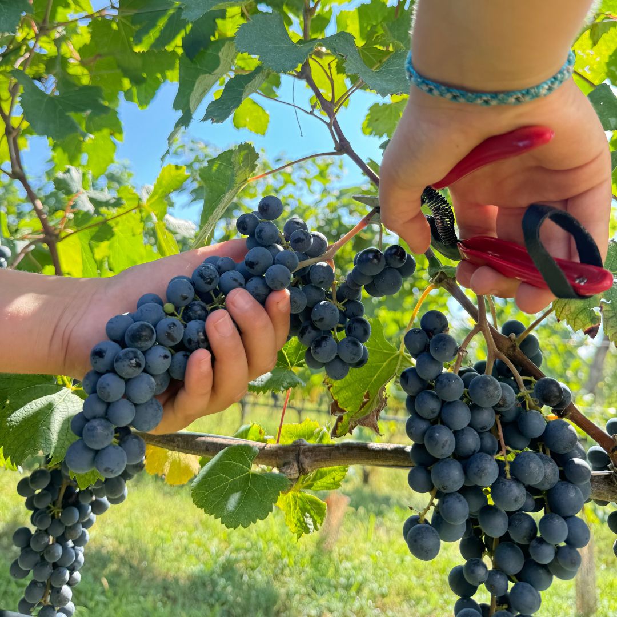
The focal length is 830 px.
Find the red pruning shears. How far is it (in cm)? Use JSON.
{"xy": [533, 219], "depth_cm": 29.3}
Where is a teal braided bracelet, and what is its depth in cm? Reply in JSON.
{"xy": [492, 95], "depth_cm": 26.9}
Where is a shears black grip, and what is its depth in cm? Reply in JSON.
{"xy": [544, 254], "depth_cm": 28.7}
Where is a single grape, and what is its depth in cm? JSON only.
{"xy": [423, 541], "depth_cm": 33.1}
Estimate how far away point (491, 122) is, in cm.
27.9
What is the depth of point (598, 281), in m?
0.294
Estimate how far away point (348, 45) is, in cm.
37.6
